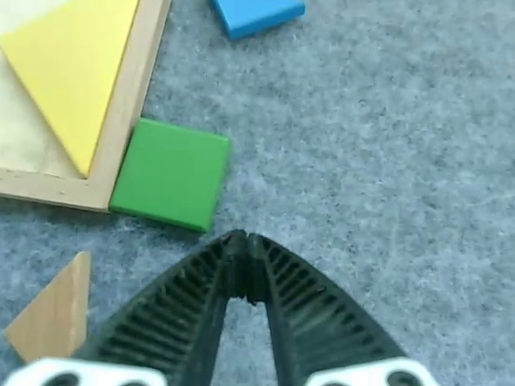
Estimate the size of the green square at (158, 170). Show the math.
True size ~ 3.7 cm
Edges: (122, 162), (221, 186)
Size in the image = sqrt((221 - 122)**2 + (186 - 162)**2) = 102 px
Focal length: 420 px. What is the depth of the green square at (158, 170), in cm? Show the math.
Distance from the camera = focal length * true size / size in the image = 420 * 3.7 / 102 = 15.2 cm
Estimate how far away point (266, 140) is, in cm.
16.7
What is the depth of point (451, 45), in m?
0.184
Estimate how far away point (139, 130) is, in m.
0.155
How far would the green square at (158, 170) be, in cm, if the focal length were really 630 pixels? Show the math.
Distance from the camera = focal length * true size / size in the image = 630 * 3.7 / 102 = 22.9 cm
